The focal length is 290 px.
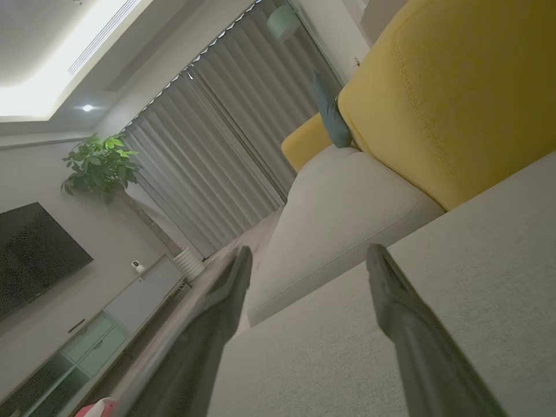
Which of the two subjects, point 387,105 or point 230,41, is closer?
point 387,105

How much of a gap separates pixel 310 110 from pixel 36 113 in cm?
286.8

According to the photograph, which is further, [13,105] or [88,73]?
[88,73]

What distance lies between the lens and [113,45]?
3149 mm

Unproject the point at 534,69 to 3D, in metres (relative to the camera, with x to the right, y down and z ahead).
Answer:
(0.416, -0.228, 0.430)

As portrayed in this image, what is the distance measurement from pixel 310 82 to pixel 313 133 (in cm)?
104.4

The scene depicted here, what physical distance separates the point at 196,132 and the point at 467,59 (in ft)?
12.507

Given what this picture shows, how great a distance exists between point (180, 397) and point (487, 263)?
1.047ft

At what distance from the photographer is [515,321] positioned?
0.663 feet

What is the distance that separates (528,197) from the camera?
0.319 m

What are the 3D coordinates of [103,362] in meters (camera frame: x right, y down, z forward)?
(-1.272, 1.124, 2.087)

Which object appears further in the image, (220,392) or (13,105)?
(13,105)

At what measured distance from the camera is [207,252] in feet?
14.330

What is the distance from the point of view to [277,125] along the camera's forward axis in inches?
147.91

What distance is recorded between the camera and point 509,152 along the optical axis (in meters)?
0.471

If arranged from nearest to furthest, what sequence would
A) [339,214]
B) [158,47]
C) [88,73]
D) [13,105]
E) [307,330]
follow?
[307,330]
[339,214]
[13,105]
[88,73]
[158,47]

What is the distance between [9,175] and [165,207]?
174.9 cm

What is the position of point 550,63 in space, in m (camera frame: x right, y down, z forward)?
(0.441, -0.238, 0.425)

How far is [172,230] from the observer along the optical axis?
416.2 centimetres

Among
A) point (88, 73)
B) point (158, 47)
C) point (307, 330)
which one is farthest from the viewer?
point (158, 47)

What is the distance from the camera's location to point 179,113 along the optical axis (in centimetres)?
390.2

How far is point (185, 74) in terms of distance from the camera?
3781 millimetres

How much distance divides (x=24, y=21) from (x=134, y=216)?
6.890 ft
